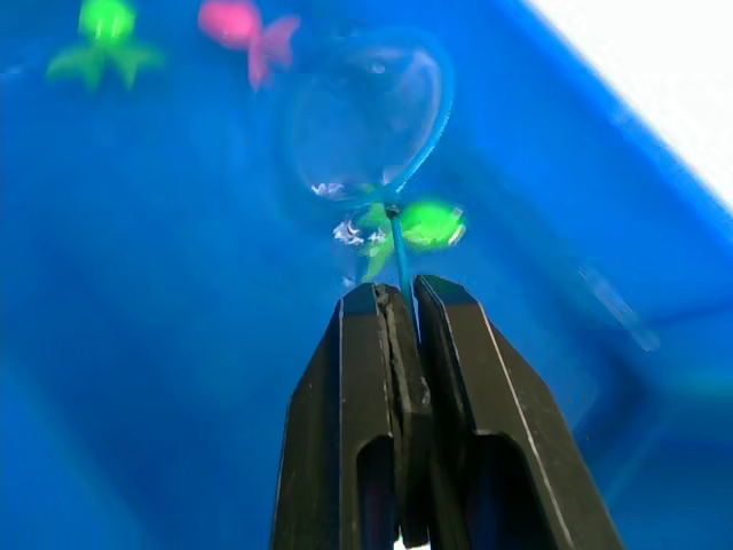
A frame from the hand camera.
Find the depth of the green fish at x=430, y=225. Answer in a sentence. -> It's 6.2 in away.
Checking: how far is the spot at x=235, y=20 from my camera right now? Tell me briefly. -> About 6.6 in.
How far is the spot at x=235, y=20 from the green fish at x=430, y=225? Tell me briefly. -> ~4.2 in
